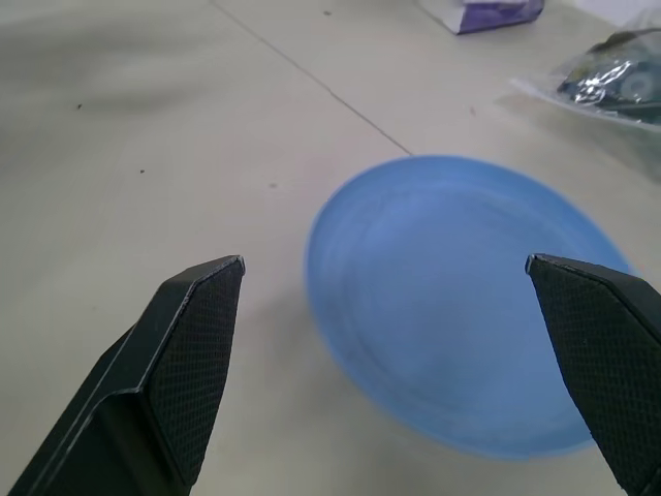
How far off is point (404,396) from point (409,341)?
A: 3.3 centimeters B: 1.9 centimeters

A

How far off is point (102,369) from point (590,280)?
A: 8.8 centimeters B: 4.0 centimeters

A

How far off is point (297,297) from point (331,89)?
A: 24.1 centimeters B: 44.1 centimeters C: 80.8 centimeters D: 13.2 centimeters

A

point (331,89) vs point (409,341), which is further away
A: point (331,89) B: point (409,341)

A

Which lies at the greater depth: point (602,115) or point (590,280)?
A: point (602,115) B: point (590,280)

A

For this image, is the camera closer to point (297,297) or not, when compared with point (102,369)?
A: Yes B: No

B

